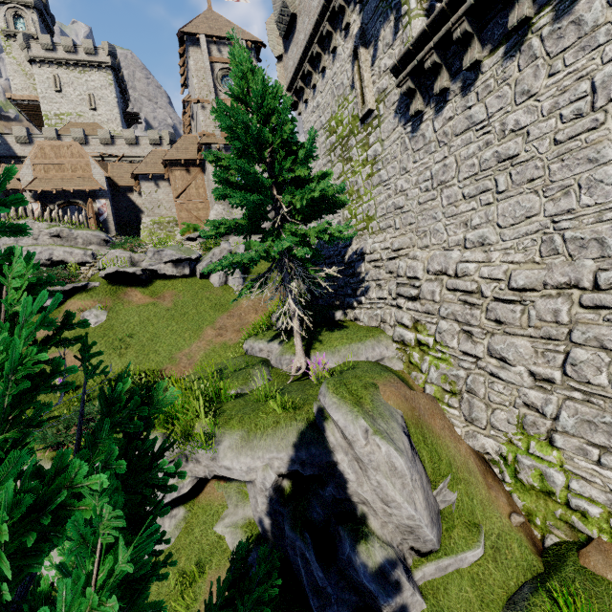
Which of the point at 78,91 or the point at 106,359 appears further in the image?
the point at 78,91

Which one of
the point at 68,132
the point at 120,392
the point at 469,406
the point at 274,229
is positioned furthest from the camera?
the point at 68,132

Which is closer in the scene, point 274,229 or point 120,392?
point 120,392

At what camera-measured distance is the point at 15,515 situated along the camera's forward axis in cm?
121

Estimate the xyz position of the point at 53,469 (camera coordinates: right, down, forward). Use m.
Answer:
(-1.16, 0.75, 1.41)

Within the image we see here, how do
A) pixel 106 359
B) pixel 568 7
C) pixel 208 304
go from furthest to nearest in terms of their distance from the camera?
pixel 208 304 > pixel 106 359 > pixel 568 7

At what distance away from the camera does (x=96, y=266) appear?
1788cm

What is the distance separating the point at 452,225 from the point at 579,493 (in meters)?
5.93

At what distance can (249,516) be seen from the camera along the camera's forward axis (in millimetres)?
6328

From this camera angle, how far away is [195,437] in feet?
22.0

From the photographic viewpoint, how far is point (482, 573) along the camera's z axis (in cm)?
532

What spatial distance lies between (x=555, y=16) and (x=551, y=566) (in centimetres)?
918

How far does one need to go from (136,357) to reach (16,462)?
14315 mm

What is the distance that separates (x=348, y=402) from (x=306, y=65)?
13917 millimetres

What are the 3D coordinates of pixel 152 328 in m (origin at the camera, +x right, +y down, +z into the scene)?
(-7.62, 1.12, 15.20)

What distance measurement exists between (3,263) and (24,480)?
39.9 inches

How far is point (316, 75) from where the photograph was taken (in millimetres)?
12969

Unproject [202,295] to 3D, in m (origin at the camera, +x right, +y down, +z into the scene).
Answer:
(-5.95, -0.58, 17.55)

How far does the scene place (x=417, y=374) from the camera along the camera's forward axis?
8477 millimetres

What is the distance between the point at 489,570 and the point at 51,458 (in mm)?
10133

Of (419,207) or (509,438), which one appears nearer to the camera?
(509,438)

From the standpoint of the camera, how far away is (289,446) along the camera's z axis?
5906 mm

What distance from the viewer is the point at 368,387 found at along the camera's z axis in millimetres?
6523
